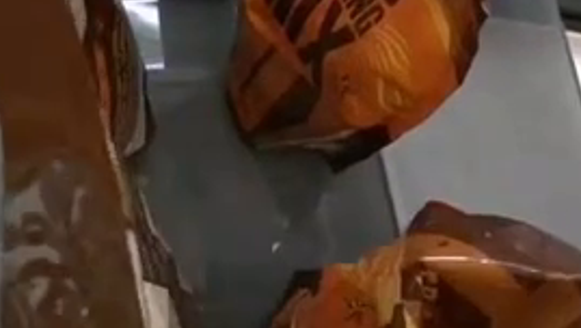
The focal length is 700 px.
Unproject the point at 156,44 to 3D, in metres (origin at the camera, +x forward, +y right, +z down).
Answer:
(0.209, -0.036, -0.033)

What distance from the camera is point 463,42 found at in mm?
147

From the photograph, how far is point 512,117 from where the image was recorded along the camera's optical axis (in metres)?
0.23

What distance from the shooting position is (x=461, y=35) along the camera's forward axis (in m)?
0.15

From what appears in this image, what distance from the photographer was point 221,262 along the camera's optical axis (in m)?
0.19

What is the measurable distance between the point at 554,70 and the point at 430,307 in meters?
0.17

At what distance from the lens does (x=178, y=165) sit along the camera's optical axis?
198mm

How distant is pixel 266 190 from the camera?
0.20 metres

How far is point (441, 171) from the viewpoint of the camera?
21.6cm

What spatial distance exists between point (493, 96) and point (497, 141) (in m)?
0.02

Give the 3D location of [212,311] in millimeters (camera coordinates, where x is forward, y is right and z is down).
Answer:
(187, -20, 39)

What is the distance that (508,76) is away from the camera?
0.766 ft

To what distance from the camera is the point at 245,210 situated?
0.20 meters

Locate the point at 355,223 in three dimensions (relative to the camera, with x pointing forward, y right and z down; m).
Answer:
(0.203, 0.019, 0.017)
